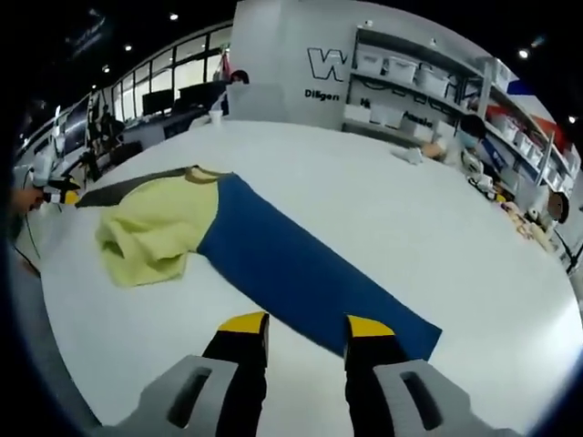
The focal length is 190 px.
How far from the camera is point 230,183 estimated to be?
1.178 ft

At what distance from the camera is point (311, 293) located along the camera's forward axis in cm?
19.9

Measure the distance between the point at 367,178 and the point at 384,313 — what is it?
0.349 meters

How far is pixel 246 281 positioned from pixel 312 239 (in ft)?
0.352

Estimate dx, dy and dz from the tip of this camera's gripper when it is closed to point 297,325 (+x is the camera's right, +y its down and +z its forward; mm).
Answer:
(-16, 39, 43)

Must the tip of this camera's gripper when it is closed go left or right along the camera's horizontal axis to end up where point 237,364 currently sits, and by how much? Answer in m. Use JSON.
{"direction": "left", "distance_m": 0.036}

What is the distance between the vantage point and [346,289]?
0.207 metres

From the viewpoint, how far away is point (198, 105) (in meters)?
1.963

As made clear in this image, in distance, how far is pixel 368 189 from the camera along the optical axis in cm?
40.4

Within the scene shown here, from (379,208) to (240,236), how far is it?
25.6 cm

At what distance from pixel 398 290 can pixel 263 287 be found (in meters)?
0.162

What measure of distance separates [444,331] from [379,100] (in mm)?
2596

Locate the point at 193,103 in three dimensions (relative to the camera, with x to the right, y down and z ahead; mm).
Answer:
(-1549, -1786, 2007)

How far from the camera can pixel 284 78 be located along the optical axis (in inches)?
78.91

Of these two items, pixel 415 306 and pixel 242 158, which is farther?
pixel 242 158

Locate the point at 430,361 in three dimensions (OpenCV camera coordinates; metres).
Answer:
(0.138, 0.144, 0.134)

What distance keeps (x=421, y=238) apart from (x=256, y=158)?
1.413ft

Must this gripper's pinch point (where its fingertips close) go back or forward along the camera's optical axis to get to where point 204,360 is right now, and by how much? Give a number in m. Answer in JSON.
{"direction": "back", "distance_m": 0.069}

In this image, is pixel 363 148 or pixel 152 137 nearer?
pixel 363 148

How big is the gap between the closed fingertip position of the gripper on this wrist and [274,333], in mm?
69

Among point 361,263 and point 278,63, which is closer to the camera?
point 361,263

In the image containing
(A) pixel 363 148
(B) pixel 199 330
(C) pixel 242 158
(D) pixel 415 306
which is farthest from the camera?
(A) pixel 363 148

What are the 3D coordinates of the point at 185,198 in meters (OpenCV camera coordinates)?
(-0.218, -0.054, 0.312)

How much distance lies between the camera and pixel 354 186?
1.342 ft

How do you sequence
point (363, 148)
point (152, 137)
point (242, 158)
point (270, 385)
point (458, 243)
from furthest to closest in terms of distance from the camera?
1. point (152, 137)
2. point (363, 148)
3. point (242, 158)
4. point (458, 243)
5. point (270, 385)

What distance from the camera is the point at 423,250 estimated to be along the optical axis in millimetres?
268

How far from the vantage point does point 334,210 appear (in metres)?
0.327
